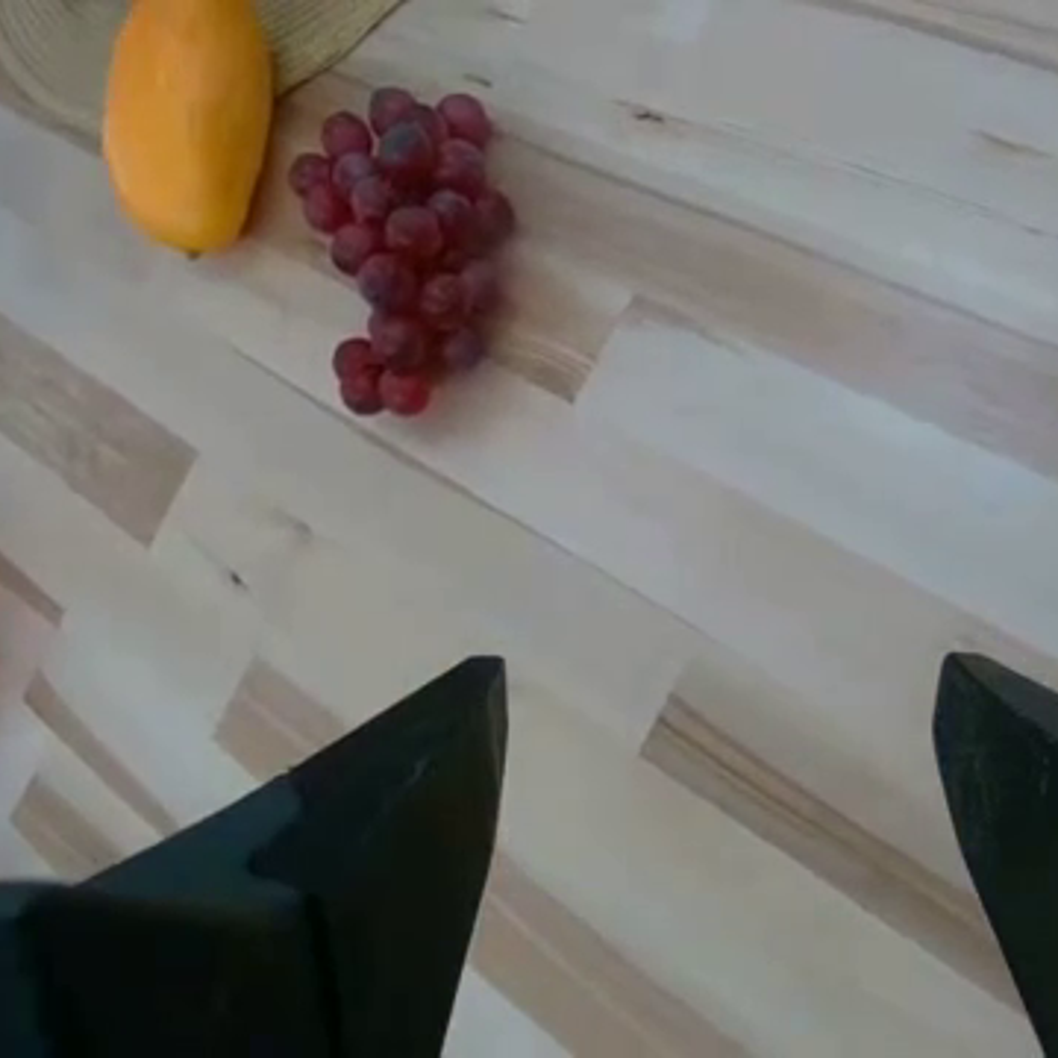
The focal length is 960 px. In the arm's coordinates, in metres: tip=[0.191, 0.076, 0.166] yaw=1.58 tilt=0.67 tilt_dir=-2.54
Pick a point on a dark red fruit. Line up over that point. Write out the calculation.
Dark red fruit: at (459, 107)
Going straight down, the gripper lands at: (938, 708)
Offset right in the picture ≈ -0.156 m
Offset up in the picture ≈ 0.218 m
Picture right, in the arm's axes = (cos(yaw), sin(yaw)) = (cos(1.58), sin(1.58)) = (-0.009, 1.000)
Picture up, in the arm's axes = (-sin(yaw), cos(yaw)) = (-1.000, -0.009)
Move = offset right * picture right + offset up * picture up = -0.156 * (-0.009, 1.000) + 0.218 * (-1.000, -0.009) = (-0.217, -0.158) m
Target = tip + move = (0.191, 0.076) + (-0.217, -0.158) = (-0.026, -0.082) m
Distance to move = sqrt((-0.217)^2 + (-0.158)^2) = 0.268 m
Lined up to begin with (within 0.02 m)? 0.268 >= 0.02, so no
